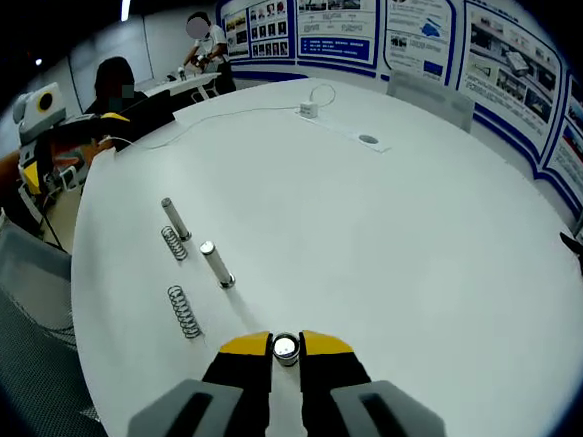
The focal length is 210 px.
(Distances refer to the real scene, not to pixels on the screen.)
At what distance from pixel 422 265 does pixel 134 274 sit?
329 millimetres

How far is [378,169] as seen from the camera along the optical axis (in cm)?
32.0

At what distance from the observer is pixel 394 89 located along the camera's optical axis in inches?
29.99

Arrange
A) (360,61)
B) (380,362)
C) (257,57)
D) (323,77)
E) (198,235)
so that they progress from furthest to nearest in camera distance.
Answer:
(257,57) > (323,77) > (360,61) > (198,235) > (380,362)

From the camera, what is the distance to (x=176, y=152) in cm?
39.0

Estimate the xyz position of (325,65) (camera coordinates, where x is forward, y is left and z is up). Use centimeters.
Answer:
(206.5, -42.1, 189.1)

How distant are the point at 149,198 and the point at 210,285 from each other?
207 millimetres

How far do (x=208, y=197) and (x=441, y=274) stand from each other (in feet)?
1.018

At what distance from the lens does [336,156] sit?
1.126 ft

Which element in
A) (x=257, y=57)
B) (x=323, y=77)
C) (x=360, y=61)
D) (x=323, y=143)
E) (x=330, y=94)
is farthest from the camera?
(x=257, y=57)

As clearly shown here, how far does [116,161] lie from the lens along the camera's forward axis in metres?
0.421

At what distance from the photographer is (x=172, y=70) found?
3006 millimetres

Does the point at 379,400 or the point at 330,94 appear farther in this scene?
the point at 330,94

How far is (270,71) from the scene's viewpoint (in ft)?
9.286

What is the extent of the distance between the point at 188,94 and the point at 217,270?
2.436m

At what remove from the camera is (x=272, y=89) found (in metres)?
0.756

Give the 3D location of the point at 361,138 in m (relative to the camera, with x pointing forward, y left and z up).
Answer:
(0.400, -0.145, 0.168)

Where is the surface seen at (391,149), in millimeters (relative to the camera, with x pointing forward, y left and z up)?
(374, -200, 141)

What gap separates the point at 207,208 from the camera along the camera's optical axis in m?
0.261

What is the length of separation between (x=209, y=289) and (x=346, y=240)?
150 millimetres

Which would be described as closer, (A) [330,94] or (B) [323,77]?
(A) [330,94]

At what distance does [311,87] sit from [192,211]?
0.794 meters

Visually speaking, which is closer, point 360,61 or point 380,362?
point 380,362
